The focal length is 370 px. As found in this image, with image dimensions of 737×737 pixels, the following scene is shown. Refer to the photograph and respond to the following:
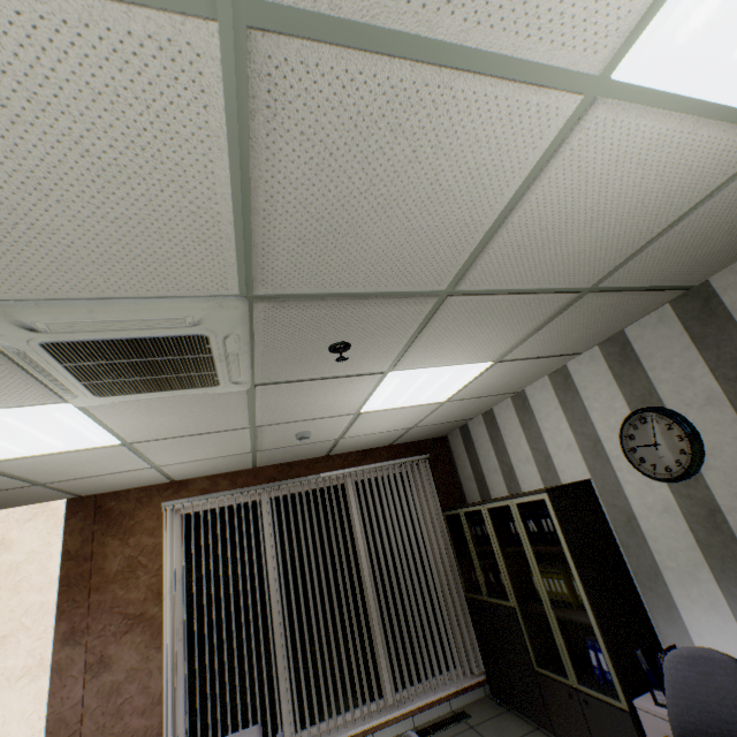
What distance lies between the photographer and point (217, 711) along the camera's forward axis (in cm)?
410

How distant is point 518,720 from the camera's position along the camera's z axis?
4000 mm

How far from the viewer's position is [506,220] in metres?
1.51

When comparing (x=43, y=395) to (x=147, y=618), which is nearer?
(x=43, y=395)

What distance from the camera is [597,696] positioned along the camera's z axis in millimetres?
2994

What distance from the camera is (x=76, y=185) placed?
1009mm

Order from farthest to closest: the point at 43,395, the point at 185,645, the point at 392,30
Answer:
the point at 185,645
the point at 43,395
the point at 392,30

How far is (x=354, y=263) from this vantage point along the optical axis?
1.56 meters

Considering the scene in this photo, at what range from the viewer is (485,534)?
466cm

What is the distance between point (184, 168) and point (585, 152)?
1305 millimetres

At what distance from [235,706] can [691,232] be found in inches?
235

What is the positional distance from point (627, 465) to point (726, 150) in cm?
257

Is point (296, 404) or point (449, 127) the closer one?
point (449, 127)

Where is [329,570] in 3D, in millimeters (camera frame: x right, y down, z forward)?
(-493, 2582, 4707)

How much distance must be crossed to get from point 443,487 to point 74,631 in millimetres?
4742

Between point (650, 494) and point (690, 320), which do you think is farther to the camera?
point (650, 494)

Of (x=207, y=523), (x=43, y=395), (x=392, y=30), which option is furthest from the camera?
(x=207, y=523)

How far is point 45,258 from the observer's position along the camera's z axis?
3.95ft

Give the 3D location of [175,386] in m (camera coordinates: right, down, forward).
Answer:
(-1.12, 0.10, 2.13)

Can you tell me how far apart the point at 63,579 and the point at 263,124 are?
17.4 feet

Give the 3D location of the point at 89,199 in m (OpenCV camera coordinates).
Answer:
(-0.80, -0.48, 1.05)

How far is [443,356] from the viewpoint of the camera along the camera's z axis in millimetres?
2762

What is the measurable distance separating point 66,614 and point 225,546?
1.65 m
